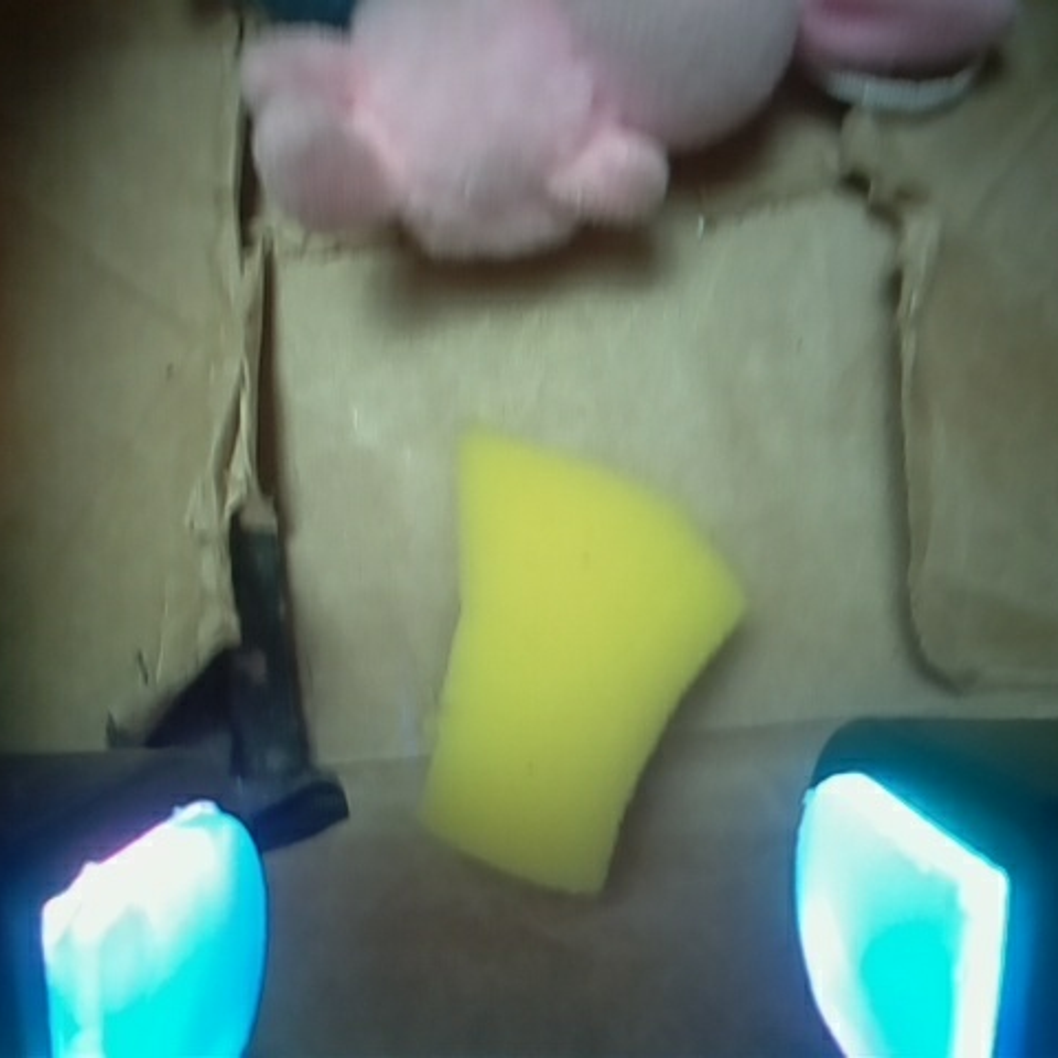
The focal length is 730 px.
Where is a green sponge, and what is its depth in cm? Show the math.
Pixel: (574, 662)
Endpoints: (501, 869), (619, 477)
Span in pixels = √((619 − 501)² + (869 − 477)²) = 409 px
True span ≈ 5.7 cm
Depth = focal length × true span ÷ span in pixels = 730 × 5.7 ÷ 409 = 10.2 cm
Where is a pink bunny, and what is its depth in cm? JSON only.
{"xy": [501, 111], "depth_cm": 9.2}
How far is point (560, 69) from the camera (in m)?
0.091
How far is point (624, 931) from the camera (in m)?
0.119
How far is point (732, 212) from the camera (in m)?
0.113
